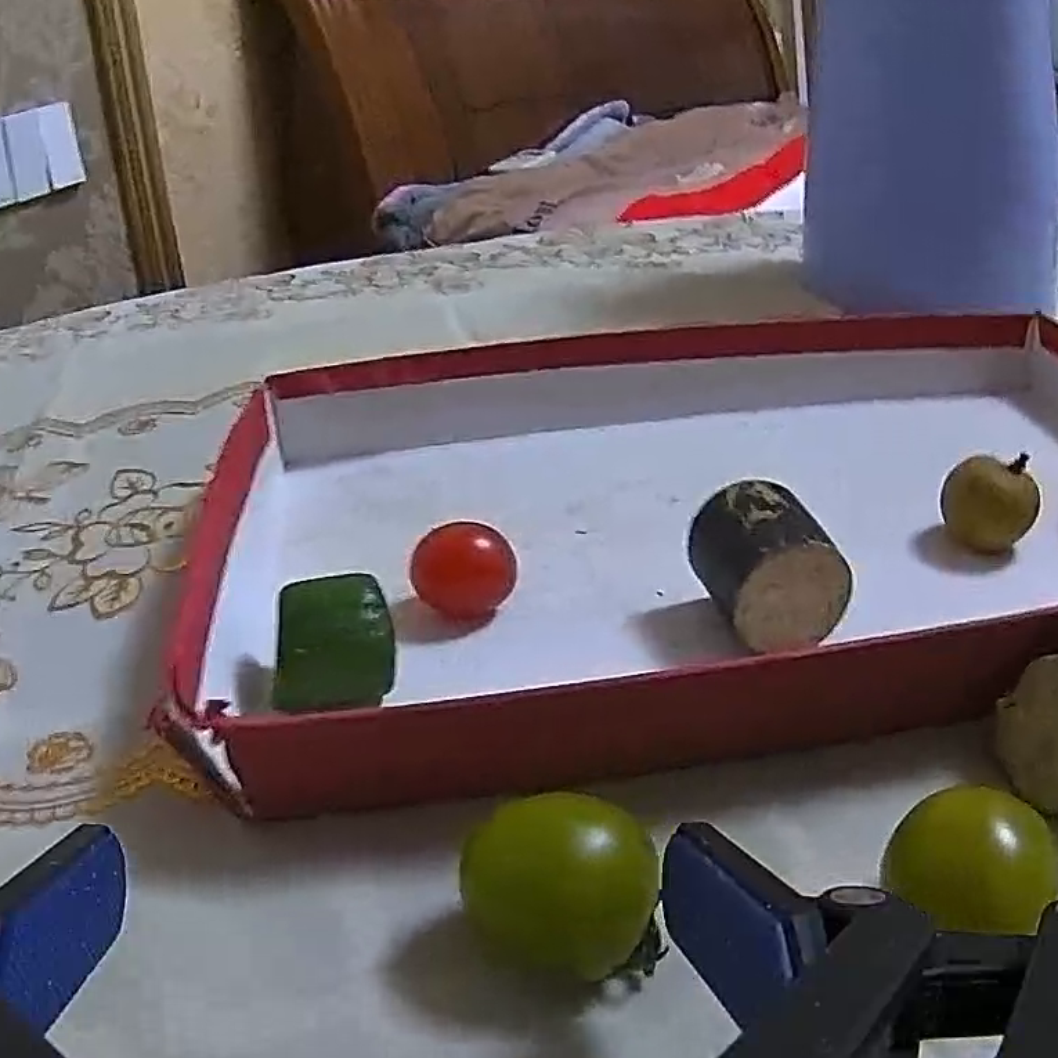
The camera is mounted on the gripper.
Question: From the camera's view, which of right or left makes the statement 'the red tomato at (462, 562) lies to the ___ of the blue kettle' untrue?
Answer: right

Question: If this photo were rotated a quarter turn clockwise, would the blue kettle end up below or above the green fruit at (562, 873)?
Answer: below

